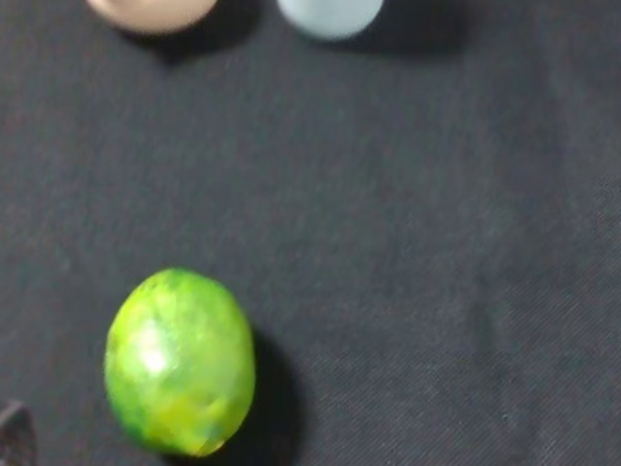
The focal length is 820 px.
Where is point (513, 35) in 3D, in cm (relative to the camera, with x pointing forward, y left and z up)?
(50.6, -12.3, 12.0)

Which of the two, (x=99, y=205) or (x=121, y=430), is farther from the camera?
(x=99, y=205)

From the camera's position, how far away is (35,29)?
0.517 metres

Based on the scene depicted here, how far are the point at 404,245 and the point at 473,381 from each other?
80 millimetres

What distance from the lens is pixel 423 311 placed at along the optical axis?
1.324ft

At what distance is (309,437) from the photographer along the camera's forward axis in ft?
1.215

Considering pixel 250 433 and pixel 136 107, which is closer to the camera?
pixel 250 433

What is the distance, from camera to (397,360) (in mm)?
389

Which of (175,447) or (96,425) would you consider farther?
(96,425)

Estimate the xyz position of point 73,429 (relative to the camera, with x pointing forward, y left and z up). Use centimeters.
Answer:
(37.6, 10.7, -8.8)

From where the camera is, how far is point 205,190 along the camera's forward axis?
447 mm

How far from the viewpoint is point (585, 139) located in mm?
460

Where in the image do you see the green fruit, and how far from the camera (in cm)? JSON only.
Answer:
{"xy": [180, 362], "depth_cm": 33.0}

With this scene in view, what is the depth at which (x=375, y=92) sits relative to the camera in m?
0.483

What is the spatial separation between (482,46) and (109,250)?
25.2 cm

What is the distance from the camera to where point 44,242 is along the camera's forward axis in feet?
1.413

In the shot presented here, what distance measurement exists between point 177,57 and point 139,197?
0.341 feet

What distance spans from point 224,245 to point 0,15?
0.742ft
